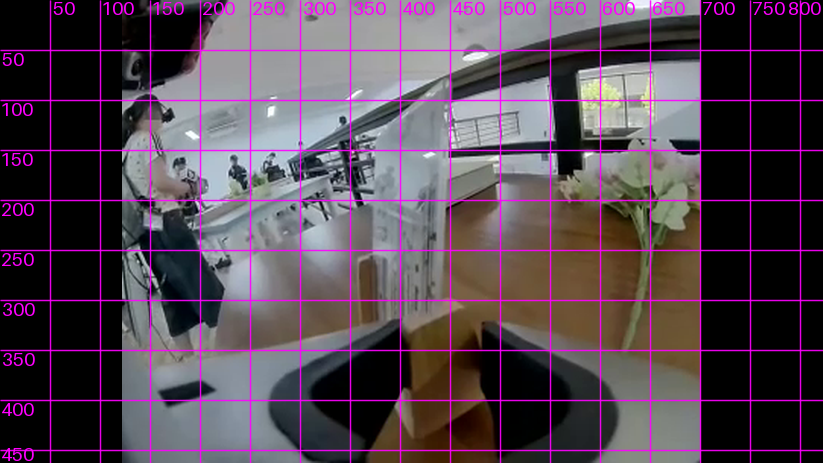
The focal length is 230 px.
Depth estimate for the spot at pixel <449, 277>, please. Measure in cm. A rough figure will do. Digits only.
23

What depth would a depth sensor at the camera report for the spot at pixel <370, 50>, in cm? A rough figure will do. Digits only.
385

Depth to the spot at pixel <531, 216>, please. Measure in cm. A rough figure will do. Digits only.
28

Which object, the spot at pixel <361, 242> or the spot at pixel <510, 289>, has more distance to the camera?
spot at pixel <361, 242>

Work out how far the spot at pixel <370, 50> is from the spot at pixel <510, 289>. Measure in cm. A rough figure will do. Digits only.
528

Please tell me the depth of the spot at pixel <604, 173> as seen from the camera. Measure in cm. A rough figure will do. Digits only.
22

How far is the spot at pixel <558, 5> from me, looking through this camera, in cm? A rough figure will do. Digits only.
290

